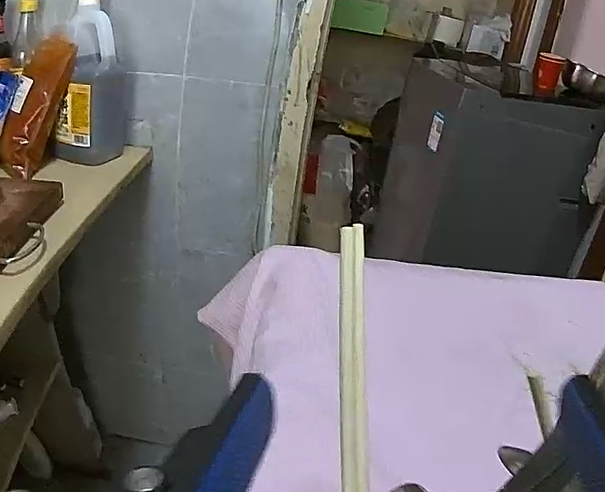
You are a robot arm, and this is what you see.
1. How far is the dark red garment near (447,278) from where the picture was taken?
I don't see the dark red garment anywhere in the frame.
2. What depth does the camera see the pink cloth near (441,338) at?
Its depth is about 17.2 in.
